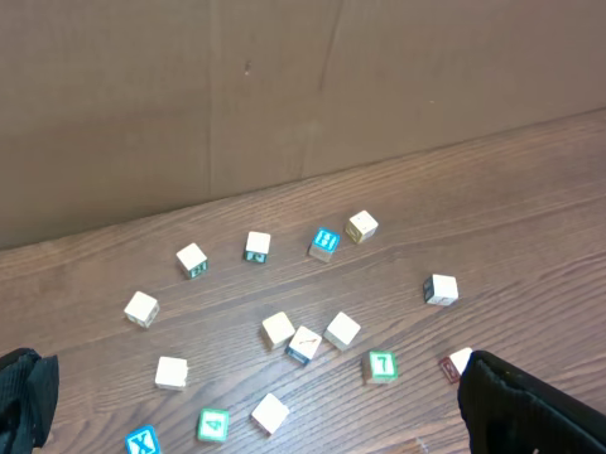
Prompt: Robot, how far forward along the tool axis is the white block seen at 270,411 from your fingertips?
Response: Roughly 24.3 cm ahead of the tips.

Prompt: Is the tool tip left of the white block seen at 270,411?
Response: yes

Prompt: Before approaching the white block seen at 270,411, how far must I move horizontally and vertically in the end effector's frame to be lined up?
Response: It's 3.1 cm right and 30.5 cm down.

